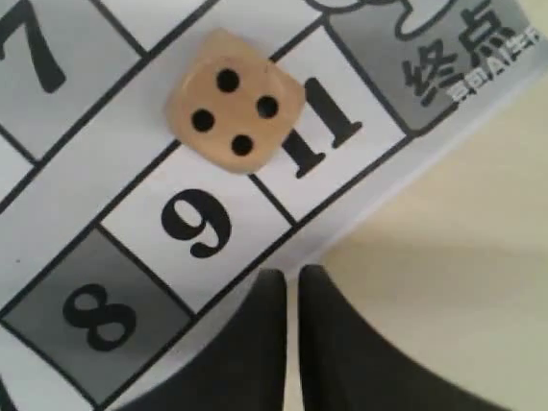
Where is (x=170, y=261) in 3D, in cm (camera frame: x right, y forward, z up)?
(-3.4, 15.7, -1.9)

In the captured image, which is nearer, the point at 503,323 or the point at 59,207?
the point at 59,207

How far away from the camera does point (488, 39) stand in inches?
5.68

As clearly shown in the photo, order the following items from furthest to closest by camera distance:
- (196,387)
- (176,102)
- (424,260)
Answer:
1. (424,260)
2. (176,102)
3. (196,387)

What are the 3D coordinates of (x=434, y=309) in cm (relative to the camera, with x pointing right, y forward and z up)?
(5.6, 16.8, -3.6)

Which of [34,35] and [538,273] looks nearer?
[34,35]

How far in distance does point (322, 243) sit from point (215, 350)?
0.084 m

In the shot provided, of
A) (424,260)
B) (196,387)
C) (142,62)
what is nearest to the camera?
(196,387)

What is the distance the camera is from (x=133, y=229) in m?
0.153

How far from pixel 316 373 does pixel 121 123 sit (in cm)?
9.6

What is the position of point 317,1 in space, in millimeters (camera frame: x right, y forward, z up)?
(13, 137, 60)

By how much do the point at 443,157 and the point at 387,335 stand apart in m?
0.065

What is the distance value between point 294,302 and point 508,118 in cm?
9.2

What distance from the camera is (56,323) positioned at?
160mm

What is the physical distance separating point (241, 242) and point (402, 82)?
7.2cm

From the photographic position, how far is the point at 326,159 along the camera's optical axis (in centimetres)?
15.1

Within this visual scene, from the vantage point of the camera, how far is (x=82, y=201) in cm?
14.9

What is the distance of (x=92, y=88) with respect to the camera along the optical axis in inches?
5.48

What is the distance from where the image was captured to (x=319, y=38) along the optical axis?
0.461ft

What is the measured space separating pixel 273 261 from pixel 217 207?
2.6cm

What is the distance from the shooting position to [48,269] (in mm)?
154

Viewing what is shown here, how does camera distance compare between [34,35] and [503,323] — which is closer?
[34,35]

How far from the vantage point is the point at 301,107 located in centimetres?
12.2
